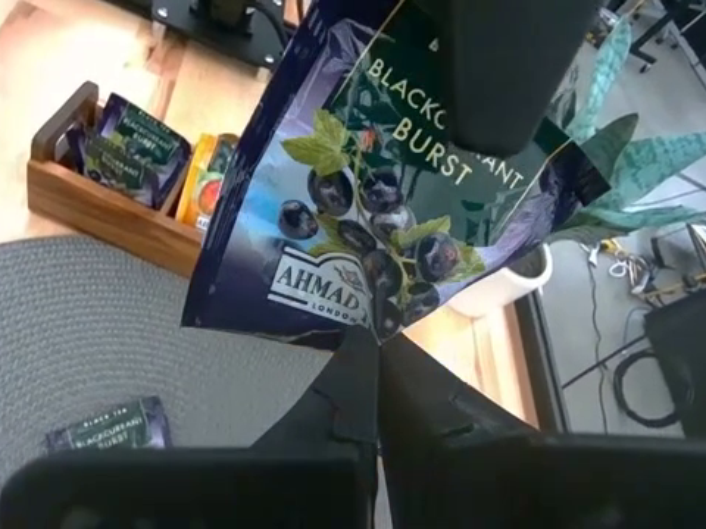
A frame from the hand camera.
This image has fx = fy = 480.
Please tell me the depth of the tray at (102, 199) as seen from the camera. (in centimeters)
29

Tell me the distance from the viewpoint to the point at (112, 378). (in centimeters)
29

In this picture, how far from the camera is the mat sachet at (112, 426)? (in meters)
0.27

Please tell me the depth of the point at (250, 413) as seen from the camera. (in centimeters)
32

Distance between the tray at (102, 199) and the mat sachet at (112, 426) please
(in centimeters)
14

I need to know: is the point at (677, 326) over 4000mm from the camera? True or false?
False

